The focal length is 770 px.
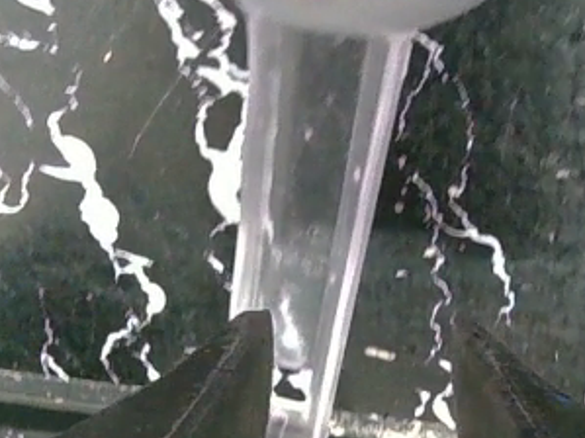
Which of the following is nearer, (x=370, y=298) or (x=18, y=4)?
(x=18, y=4)

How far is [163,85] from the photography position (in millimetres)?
153

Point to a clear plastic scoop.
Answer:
(325, 161)

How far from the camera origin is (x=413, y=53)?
136mm

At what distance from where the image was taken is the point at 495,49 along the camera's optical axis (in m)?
0.132

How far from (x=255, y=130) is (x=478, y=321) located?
67 millimetres

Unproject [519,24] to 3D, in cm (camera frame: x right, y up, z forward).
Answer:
(3.9, 3.3, 12.8)

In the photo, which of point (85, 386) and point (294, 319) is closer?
point (294, 319)

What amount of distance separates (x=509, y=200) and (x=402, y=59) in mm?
37

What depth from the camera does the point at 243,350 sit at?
12.2cm

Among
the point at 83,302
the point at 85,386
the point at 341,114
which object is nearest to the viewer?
the point at 341,114

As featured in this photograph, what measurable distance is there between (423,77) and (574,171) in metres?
0.035

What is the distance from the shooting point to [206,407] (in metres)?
0.097

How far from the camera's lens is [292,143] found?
154 mm

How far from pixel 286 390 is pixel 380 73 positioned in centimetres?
9.9

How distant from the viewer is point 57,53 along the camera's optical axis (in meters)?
0.155

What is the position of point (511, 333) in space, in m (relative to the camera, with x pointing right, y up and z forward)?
(0.051, -0.027, 0.174)

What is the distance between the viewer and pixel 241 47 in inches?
5.67
